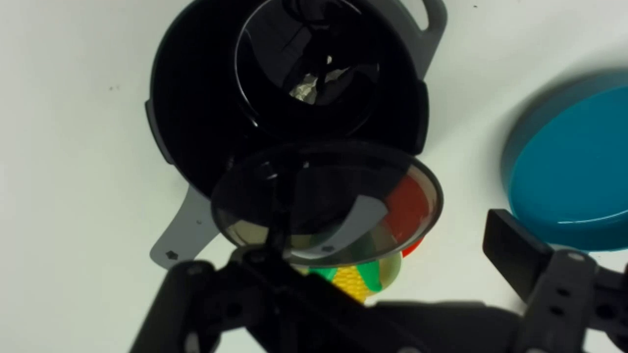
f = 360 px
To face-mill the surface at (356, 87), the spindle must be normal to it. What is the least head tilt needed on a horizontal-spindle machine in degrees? 87°.
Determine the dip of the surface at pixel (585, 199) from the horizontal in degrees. 3°.
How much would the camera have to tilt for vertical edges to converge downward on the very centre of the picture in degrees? 33°.
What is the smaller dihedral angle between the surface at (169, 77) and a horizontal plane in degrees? 81°.
